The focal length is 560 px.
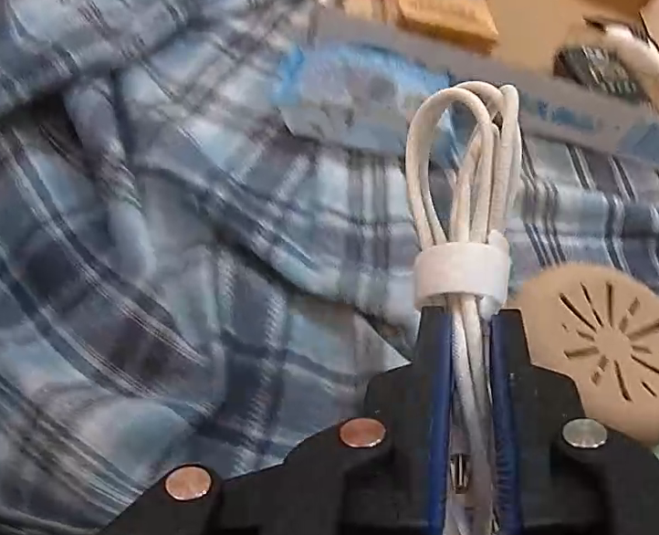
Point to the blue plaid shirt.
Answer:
(55,155)

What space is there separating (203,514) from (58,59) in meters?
0.19

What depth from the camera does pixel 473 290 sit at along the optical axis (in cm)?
11.8

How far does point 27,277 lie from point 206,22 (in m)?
0.17

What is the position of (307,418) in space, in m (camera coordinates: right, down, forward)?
(-0.009, 0.048, 0.175)

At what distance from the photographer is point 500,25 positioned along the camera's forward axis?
31.5 centimetres

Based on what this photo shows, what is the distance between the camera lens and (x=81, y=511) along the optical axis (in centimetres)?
13.8

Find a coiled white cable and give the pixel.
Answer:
(465, 192)

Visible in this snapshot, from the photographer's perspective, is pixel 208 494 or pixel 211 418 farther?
pixel 211 418

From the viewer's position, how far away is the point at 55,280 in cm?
18.6

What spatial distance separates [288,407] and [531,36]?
0.27 metres

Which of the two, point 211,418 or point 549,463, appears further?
point 211,418

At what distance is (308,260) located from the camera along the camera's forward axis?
7.93 inches

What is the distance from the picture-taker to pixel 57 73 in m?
0.19

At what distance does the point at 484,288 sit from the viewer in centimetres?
11.8

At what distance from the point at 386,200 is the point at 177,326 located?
10.1cm

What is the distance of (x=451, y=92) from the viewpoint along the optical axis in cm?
13.5

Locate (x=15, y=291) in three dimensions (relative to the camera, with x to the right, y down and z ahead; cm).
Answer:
(-11.6, 1.3, 18.3)

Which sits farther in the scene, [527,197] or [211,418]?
[527,197]
